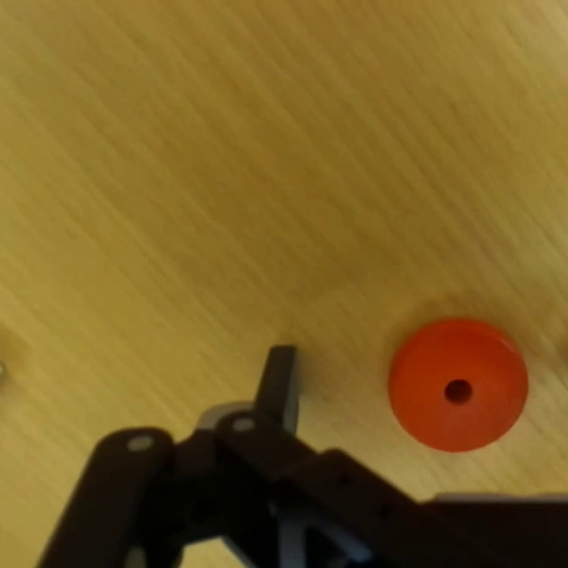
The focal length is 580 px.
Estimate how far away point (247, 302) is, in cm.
15.9
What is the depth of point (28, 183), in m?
0.152
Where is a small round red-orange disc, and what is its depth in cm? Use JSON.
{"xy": [459, 373], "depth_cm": 15.2}
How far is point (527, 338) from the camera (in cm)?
15.9
